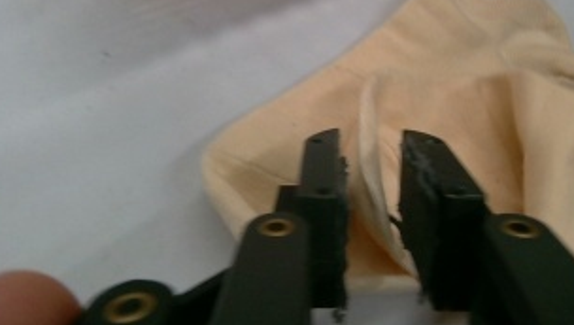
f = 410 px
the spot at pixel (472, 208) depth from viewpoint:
0.072 m
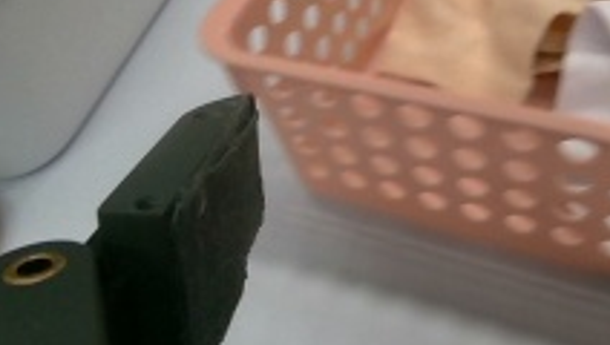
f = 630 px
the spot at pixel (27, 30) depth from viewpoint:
0.258 m
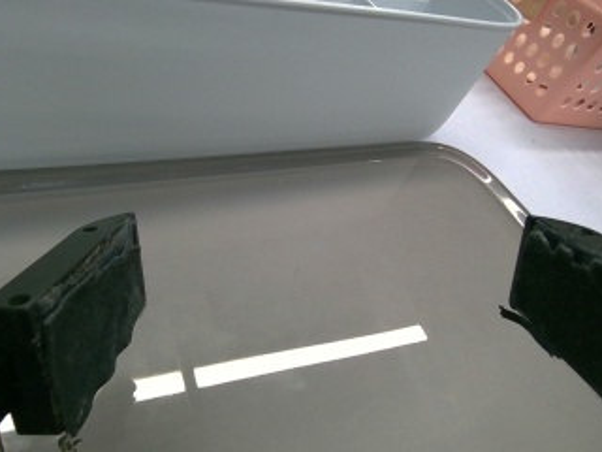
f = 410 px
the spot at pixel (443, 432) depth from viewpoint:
0.139 m
